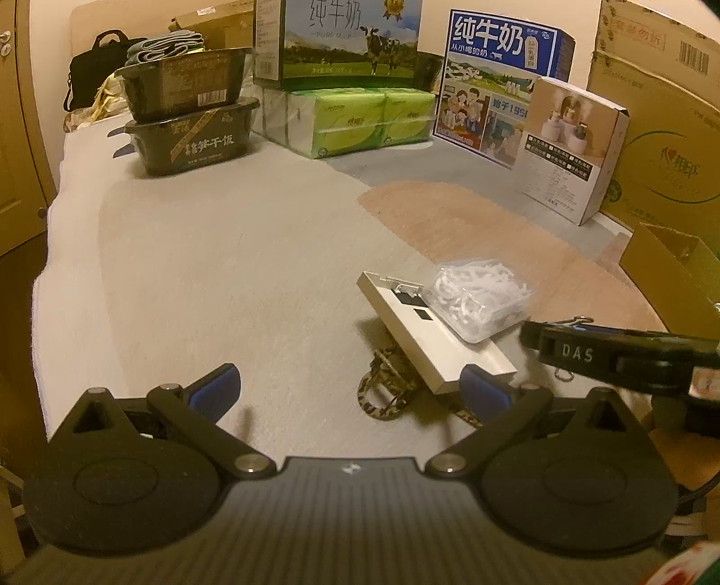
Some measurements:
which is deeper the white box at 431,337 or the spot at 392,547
The white box at 431,337.
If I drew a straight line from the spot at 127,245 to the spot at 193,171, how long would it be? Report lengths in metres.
Roughly 0.182 metres.
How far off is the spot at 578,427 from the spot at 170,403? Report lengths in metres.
Roughly 0.106 metres.
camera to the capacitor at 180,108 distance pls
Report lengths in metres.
Capacitor not visible.
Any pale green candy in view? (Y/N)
N.
